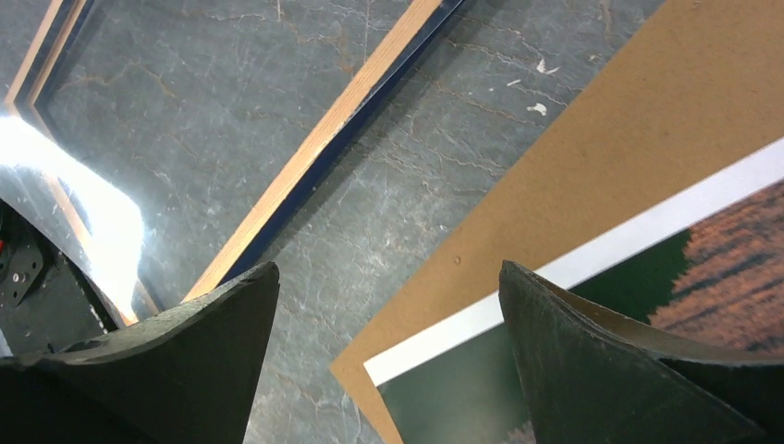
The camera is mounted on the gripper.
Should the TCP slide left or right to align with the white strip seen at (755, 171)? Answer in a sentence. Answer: To reach the white strip seen at (755, 171), the hand has to go right.
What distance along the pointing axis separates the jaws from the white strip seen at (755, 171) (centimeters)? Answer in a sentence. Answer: Along where the gripper points, the separation between its tips and the white strip seen at (755, 171) is 5.5cm.
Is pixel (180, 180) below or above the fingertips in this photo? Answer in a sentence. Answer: In the photo, pixel (180, 180) is above the fingertips.
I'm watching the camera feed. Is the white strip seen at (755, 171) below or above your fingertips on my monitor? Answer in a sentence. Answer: The white strip seen at (755, 171) appears above the fingertips in the image.
